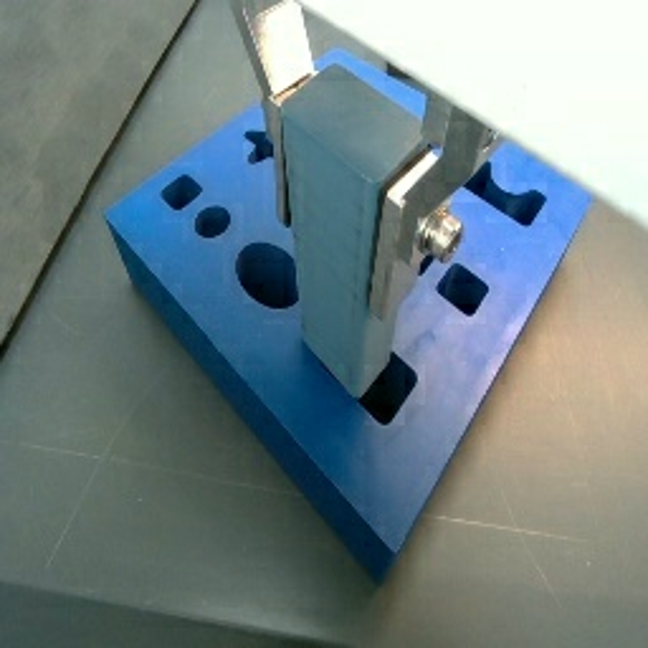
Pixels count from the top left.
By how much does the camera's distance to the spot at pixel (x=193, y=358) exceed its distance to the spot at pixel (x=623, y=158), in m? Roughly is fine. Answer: 0.20 m
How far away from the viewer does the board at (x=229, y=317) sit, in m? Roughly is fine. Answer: 0.21 m
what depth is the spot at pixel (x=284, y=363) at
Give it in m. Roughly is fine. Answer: 0.20 m
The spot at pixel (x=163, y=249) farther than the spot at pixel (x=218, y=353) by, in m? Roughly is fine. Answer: 0.03 m
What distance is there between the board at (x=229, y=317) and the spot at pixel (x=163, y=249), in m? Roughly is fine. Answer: 0.06 m
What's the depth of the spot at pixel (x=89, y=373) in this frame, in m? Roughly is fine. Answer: 0.26 m
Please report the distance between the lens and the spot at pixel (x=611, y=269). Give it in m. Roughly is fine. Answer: 0.30 m
